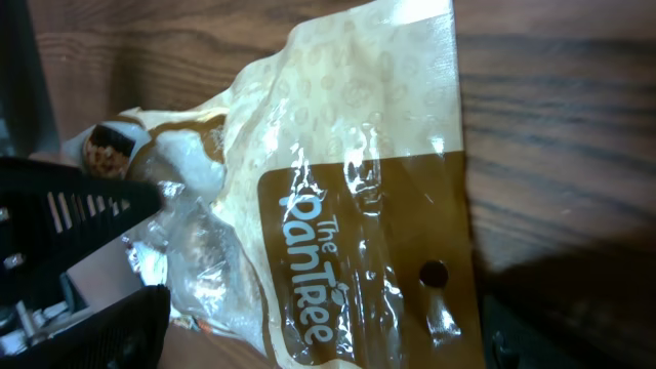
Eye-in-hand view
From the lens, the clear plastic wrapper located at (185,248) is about 17 cm away.
